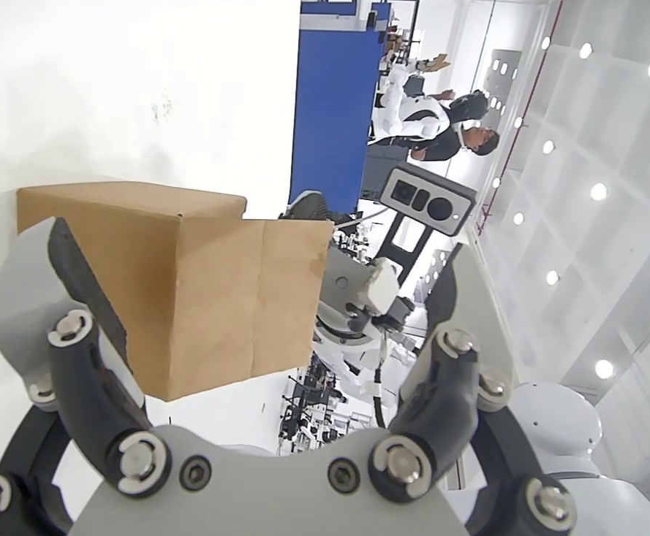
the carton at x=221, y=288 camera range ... 14.1 centimetres
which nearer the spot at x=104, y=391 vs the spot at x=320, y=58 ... the spot at x=104, y=391
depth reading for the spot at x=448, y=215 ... 27.0 centimetres
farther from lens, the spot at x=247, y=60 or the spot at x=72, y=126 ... the spot at x=247, y=60
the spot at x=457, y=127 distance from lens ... 253.7 centimetres
